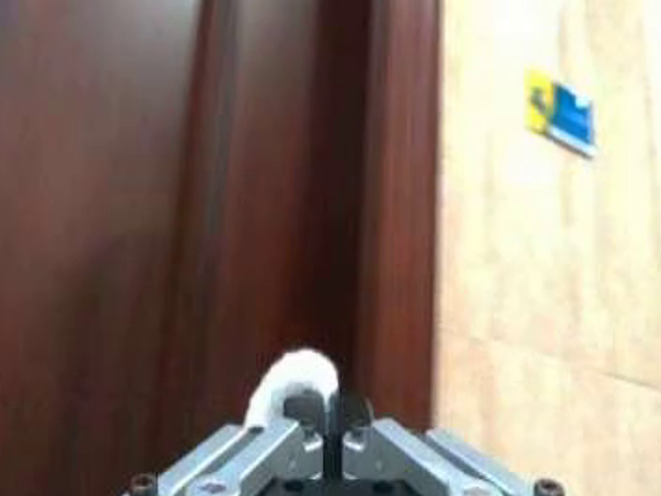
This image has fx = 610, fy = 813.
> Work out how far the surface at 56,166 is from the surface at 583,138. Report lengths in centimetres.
roughly 62.0 cm
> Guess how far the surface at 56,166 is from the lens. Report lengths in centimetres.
roughly 51.7 cm
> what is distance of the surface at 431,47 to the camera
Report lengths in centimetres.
roughly 62.7 cm
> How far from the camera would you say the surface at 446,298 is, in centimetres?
roughly 60.9 cm
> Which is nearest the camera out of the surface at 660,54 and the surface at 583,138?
the surface at 583,138
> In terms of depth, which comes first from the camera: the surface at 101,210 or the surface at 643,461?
the surface at 101,210
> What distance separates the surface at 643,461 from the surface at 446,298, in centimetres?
roughly 33.3 cm
